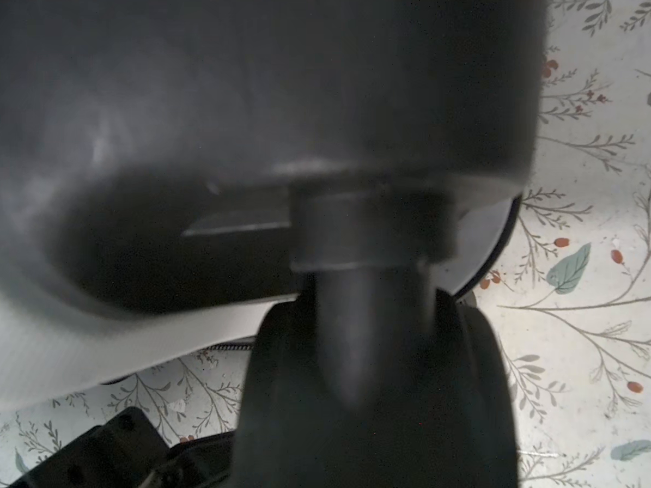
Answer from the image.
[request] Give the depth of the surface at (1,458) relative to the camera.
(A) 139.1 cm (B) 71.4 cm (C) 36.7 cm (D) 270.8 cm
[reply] C
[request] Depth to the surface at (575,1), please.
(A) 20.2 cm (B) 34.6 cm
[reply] A
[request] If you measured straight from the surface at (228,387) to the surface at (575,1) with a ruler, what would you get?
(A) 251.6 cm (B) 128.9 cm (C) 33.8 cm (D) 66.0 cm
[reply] C
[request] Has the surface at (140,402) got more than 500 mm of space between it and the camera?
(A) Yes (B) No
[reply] B
